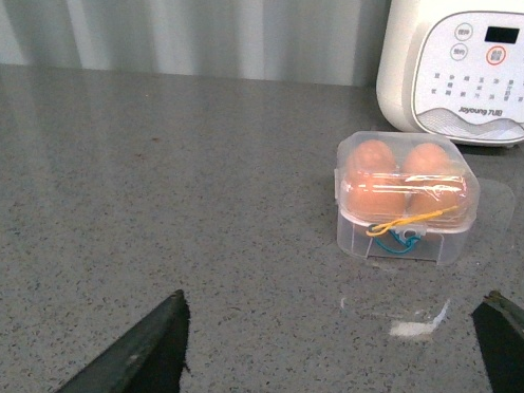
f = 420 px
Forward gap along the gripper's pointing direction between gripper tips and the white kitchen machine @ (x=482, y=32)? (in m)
It's 0.377 meters.
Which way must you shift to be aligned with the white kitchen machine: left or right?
It's right for the white kitchen machine.
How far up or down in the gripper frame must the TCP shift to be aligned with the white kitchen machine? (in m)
Offset is 0.021 meters up.
